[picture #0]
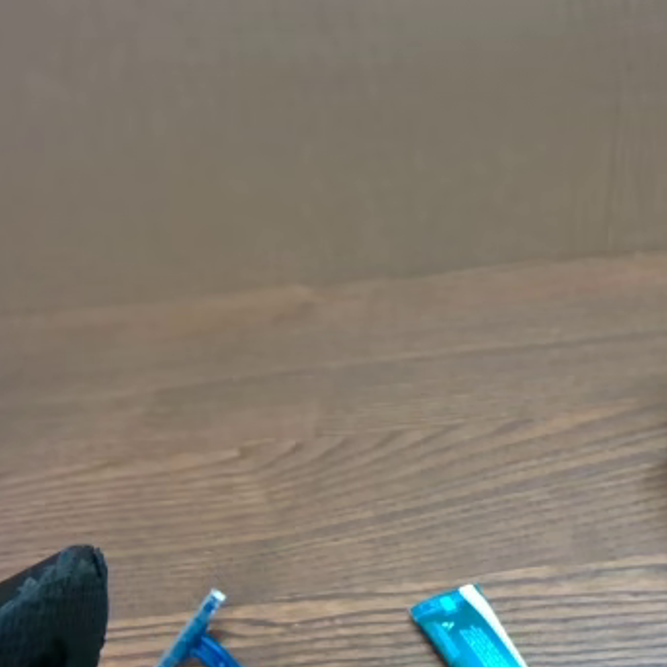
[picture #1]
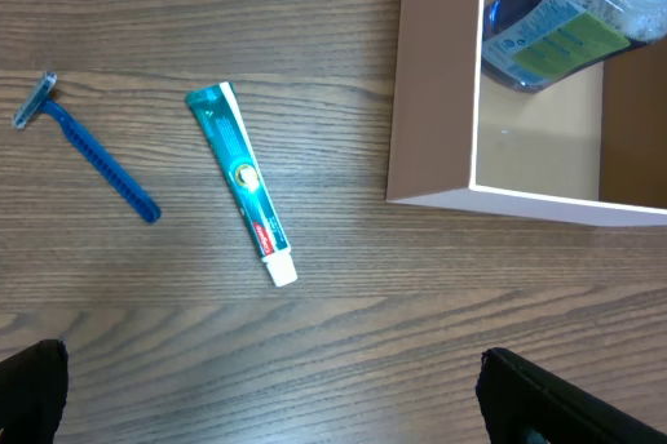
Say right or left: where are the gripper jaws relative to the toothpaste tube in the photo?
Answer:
right
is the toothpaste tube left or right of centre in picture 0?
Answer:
right
